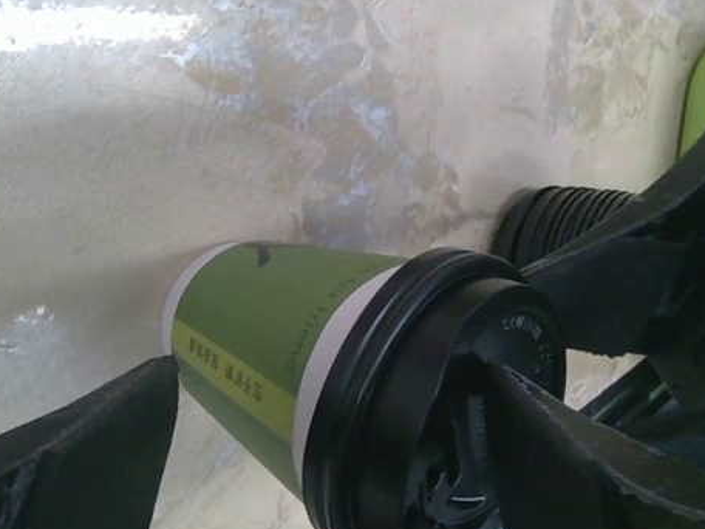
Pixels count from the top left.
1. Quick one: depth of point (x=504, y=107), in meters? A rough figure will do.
~0.33 m
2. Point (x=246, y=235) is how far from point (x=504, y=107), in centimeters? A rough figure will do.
~17 cm
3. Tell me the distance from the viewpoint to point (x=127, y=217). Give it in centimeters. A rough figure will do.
~20 cm
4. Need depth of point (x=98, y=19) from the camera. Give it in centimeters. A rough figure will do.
~18 cm
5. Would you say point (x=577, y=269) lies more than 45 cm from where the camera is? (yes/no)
no
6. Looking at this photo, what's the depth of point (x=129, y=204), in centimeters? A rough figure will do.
~20 cm
